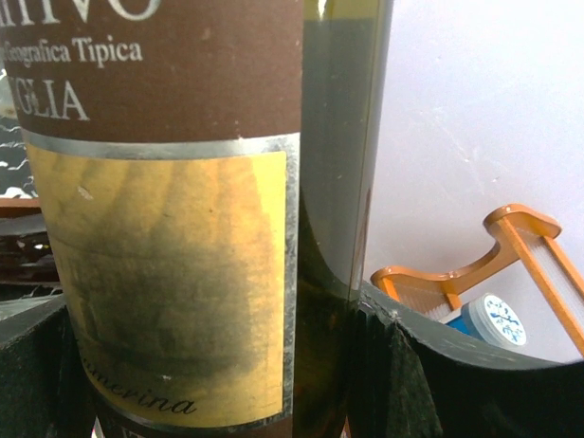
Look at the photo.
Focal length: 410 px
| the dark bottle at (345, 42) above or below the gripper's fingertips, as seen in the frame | above |
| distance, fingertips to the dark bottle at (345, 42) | 10 cm |
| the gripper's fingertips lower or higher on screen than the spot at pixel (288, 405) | higher |
